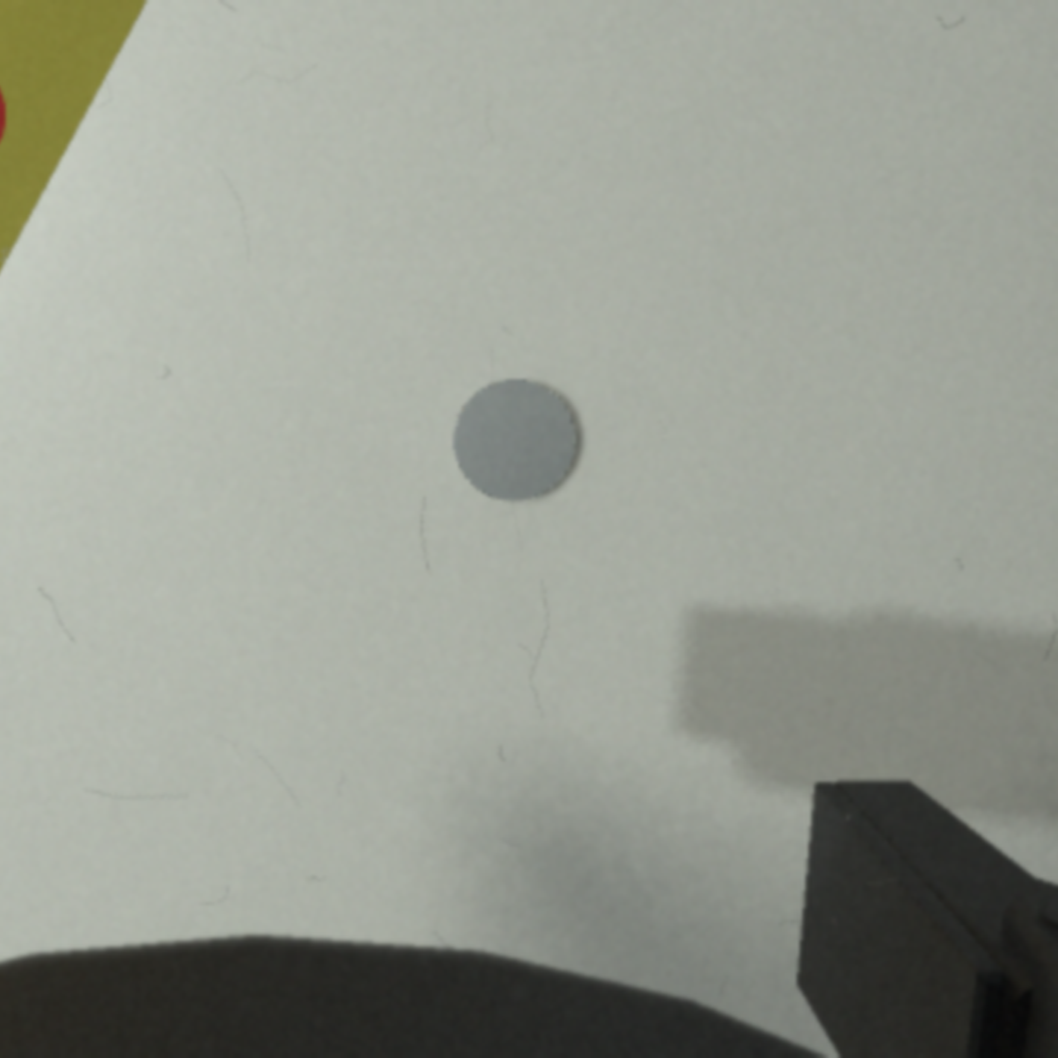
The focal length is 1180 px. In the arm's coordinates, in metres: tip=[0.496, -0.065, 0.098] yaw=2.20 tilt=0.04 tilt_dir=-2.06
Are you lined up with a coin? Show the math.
Coin: pixel (512, 439)
Where the gripper would land: (358, 595)
Error right in the picture ≈ 0.028 m
Error up in the picture ≈ 0.029 m
Picture right, in the arm's axes = (cos(yaw), sin(yaw)) = (cos(2.20), sin(2.20)) = (-0.589, 0.808)
Picture up, in the arm's axes = (-sin(yaw), cos(yaw)) = (-0.808, -0.589)
Move = error right × picture right + error up × picture up = 0.028 × (-0.589, 0.808) + 0.029 × (-0.808, -0.589) = (-0.040, 0.006) m
Goal = tip + move = (0.496, -0.065) + (-0.040, 0.006) = (0.456, -0.059) m
Distance to move = √((-0.040)² + 0.006²) = 0.040 m
Lined up (within 0.02 m)? 0.040 ≥ 0.02, so no
